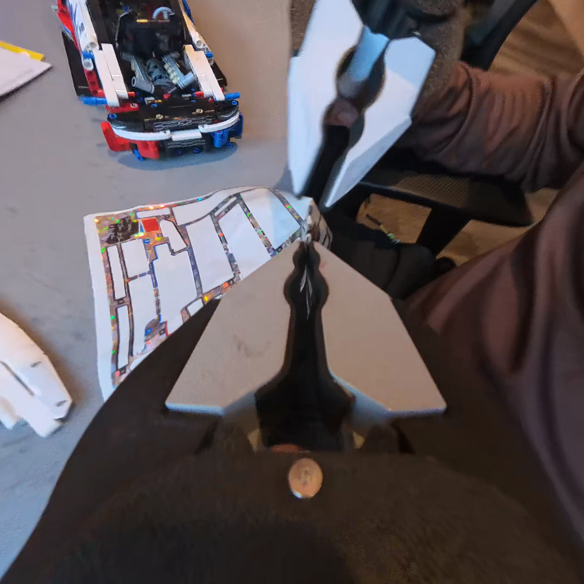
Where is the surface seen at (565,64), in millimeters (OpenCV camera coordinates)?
(2498, -2084, 2397)

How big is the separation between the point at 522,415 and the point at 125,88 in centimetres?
36.9

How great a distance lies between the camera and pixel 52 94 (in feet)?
0.891

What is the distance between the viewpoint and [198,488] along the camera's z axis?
52 millimetres

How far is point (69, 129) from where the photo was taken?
0.259 meters

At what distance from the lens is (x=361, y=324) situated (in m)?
0.086

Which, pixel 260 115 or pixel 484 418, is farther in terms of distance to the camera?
pixel 260 115

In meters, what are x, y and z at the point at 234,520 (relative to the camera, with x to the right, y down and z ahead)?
(-0.009, 0.034, 0.048)

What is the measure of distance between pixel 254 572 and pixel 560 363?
207mm

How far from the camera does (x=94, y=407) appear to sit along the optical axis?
0.596 feet

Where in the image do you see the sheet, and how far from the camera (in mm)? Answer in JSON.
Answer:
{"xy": [170, 274], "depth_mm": 222}

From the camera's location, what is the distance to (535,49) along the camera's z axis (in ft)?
7.863

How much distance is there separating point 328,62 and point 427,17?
0.061 m

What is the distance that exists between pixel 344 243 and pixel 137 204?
22.8 centimetres

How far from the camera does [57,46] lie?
11.74 inches

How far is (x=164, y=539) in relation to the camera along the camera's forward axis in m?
0.047

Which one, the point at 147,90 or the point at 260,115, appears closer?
the point at 147,90

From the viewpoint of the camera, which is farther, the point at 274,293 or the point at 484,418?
the point at 274,293
